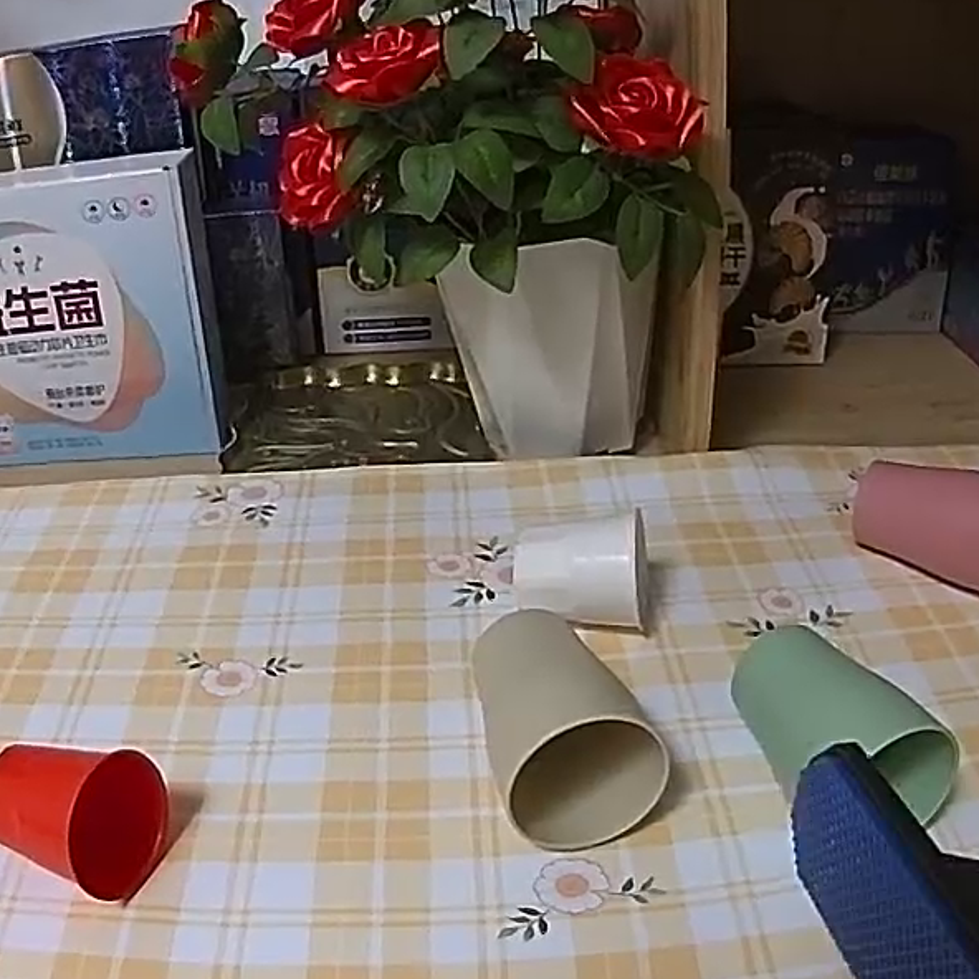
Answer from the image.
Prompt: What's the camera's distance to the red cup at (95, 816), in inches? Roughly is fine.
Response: 16

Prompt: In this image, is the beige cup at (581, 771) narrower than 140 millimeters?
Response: Yes.

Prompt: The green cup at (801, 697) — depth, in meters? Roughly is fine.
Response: 0.40

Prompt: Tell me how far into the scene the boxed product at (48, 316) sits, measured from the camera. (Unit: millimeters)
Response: 760

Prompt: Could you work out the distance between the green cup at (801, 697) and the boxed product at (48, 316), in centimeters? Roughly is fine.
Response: 60

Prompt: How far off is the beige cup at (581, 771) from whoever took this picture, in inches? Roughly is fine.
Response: 17

